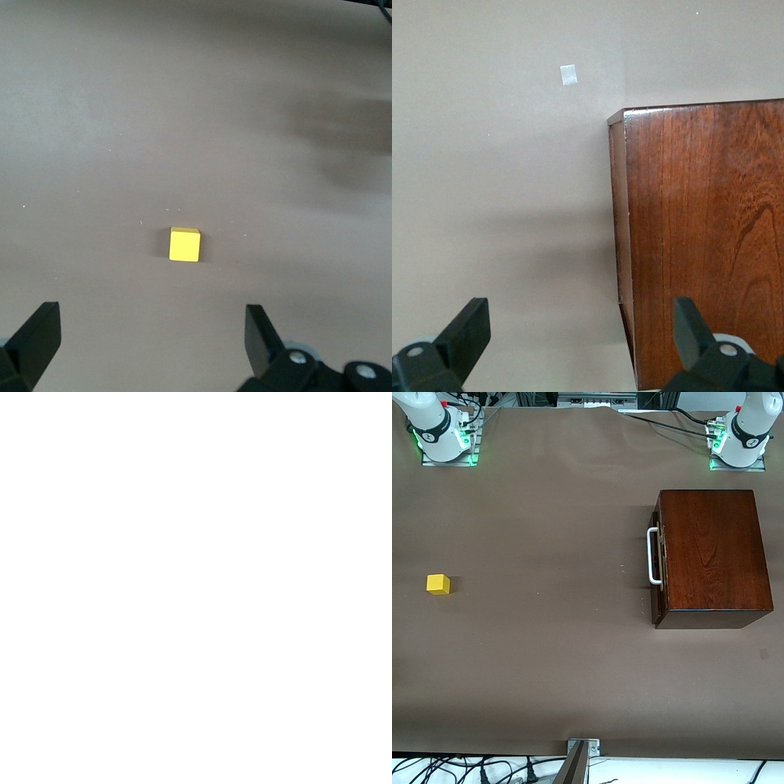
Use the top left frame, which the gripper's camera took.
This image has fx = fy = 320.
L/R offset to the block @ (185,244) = 28 millimeters right.
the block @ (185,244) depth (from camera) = 540 millimeters.
